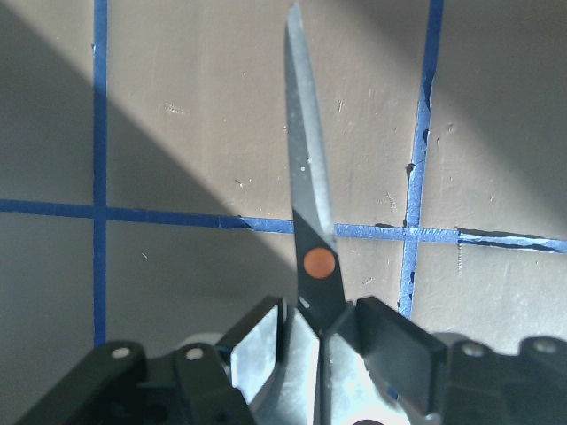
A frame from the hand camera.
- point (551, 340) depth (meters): 0.105
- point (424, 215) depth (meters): 0.309
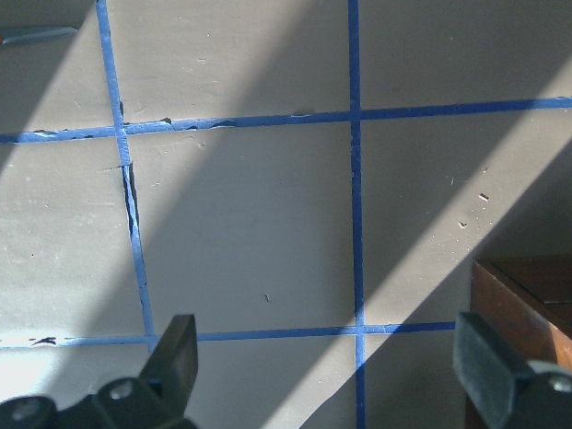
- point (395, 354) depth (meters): 0.489
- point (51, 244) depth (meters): 0.471
